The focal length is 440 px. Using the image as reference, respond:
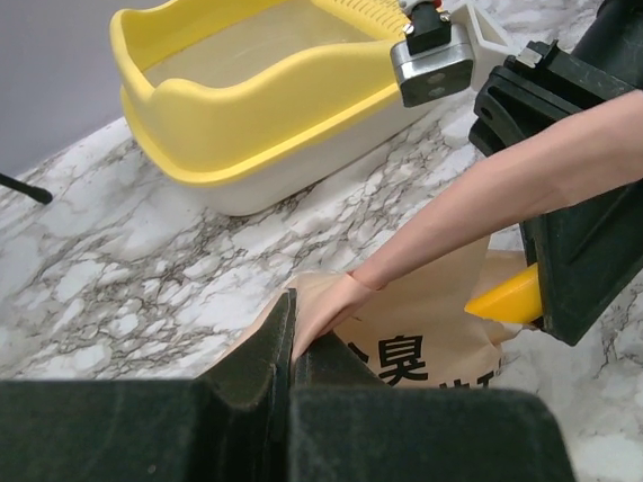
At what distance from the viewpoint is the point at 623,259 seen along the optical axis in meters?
0.19

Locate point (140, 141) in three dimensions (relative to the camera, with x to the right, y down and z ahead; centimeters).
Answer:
(-18.7, -10.3, 45.4)

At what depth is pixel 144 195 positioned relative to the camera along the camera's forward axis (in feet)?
1.77

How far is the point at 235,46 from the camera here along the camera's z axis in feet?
1.96

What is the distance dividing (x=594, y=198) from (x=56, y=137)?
67.8 centimetres

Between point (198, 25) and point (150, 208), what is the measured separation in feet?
0.78

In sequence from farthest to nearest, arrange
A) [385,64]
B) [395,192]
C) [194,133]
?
[395,192] > [385,64] > [194,133]

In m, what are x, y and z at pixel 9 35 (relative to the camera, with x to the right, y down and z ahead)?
(-0.380, -0.250, 0.536)

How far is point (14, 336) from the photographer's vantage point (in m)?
0.45

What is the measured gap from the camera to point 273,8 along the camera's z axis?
1.927 ft

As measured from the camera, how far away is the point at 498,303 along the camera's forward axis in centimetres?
20.6

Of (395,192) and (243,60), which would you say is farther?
(243,60)

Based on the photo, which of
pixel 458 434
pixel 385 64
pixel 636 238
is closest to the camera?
pixel 458 434

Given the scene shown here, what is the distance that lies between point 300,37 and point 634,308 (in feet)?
1.70

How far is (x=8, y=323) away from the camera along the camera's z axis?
459mm

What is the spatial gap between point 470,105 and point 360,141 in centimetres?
15.3

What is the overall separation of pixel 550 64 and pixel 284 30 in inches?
19.40

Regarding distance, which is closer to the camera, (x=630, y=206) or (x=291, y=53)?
(x=630, y=206)

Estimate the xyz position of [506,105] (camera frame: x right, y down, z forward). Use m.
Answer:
(0.085, -0.062, 0.203)

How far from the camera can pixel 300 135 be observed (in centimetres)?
41.6

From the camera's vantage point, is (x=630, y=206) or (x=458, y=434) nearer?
(x=458, y=434)

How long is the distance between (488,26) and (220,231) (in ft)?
1.11

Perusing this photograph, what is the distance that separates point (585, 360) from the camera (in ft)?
1.08
